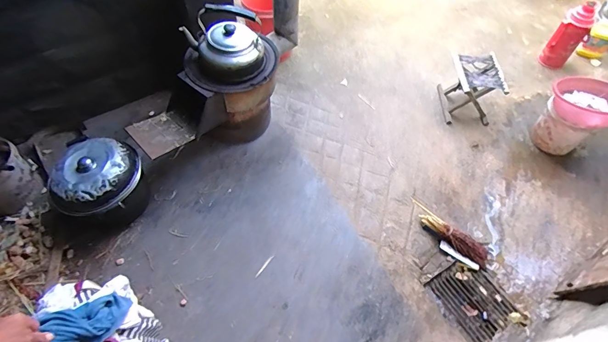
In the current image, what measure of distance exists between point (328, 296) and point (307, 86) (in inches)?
50.93

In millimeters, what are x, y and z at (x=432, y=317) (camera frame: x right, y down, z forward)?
(497, 565, 1382)

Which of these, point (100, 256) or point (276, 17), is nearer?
point (100, 256)

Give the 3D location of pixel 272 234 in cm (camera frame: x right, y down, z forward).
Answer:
(-13.3, 26.5, 149.0)

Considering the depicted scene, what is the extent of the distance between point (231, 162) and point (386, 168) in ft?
2.589

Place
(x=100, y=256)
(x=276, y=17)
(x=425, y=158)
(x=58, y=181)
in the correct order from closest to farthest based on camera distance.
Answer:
1. (x=58, y=181)
2. (x=100, y=256)
3. (x=276, y=17)
4. (x=425, y=158)

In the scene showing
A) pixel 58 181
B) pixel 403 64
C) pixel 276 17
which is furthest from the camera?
pixel 403 64

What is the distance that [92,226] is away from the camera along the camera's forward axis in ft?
5.083

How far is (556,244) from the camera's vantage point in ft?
5.534

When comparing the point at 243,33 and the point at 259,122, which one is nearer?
the point at 243,33

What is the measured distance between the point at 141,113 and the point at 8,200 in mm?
708

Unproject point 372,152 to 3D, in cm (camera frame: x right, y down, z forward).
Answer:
(36.5, -9.9, 190.2)

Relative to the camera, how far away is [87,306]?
0.967 m

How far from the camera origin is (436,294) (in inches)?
61.33

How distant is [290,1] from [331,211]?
0.916m

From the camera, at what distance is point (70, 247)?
4.877 feet

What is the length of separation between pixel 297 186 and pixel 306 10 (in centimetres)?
160.2

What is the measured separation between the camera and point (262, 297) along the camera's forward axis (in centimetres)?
136.2

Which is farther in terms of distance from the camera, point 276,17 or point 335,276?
point 276,17

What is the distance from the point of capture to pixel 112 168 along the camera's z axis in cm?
133.7

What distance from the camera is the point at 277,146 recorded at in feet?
5.789

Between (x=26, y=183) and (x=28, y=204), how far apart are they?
0.126 metres

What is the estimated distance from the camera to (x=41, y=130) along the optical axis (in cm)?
180.9
